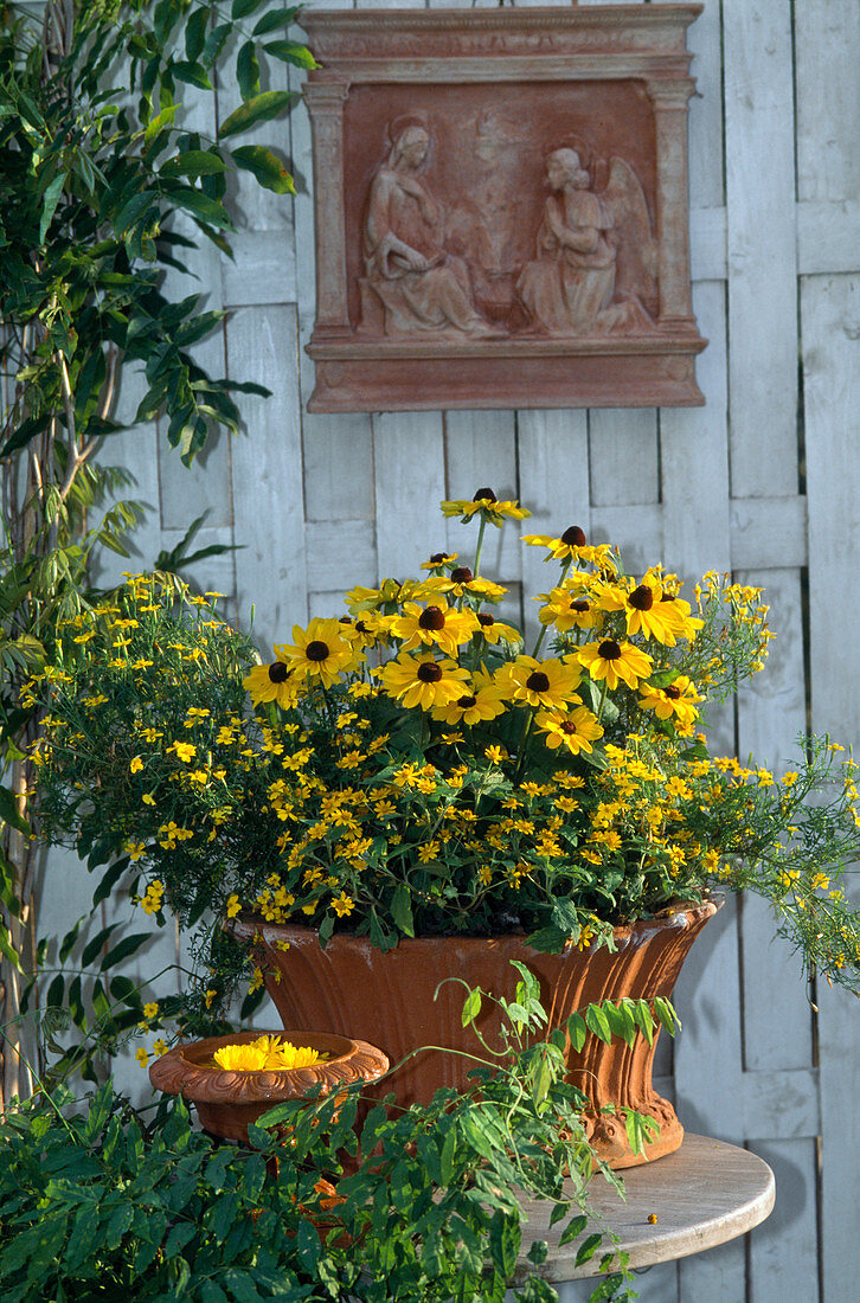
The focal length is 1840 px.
Question: Length of the pot rim located at (461, 939) (longest side)?
[a] 0.4 metres
[b] 0.7 metres
[c] 0.2 metres
[d] 0.3 metres
Answer: [a] 0.4 metres

Question: Please report the distance between the lens and the relief carving of figure located at (415, 250).
[a] 2.2 metres
[b] 1.0 metres
Answer: [a] 2.2 metres

Question: The yellow flower floating in bowl located at (265, 1056): how long in metres? Round it.
Answer: 0.1 metres.

